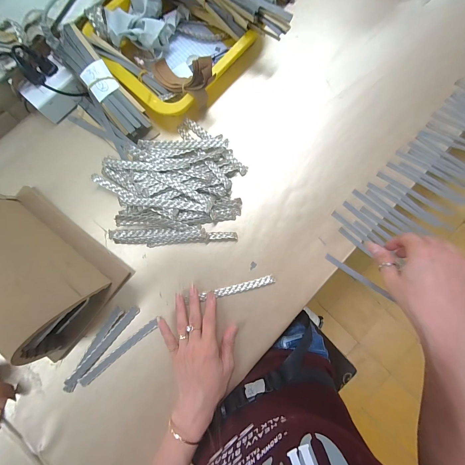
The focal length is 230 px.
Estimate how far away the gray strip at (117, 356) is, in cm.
33.9
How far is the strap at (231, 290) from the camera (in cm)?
35.1
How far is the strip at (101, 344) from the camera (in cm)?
33.9
